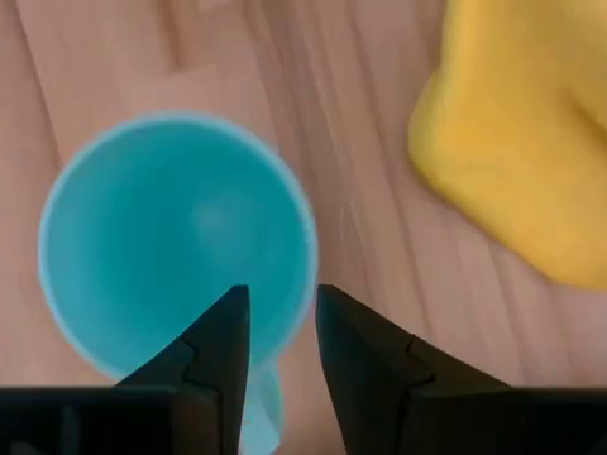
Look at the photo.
Q1. How far forward is the yellow cloth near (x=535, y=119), measured from the fingertips along where the gripper points?
A1. 94 mm

Q2. lateral/vertical alignment correction for the yellow cloth
A2. right: 117 mm / up: 38 mm

